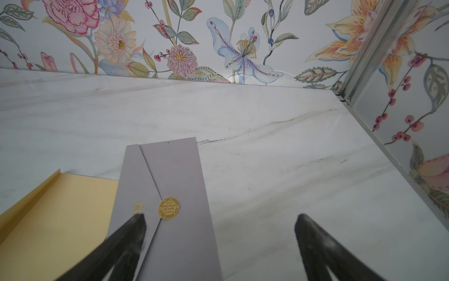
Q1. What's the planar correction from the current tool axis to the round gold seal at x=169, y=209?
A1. left: 0.061 metres and down: 0.069 metres

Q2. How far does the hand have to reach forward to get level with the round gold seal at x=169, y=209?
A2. 0.067 metres

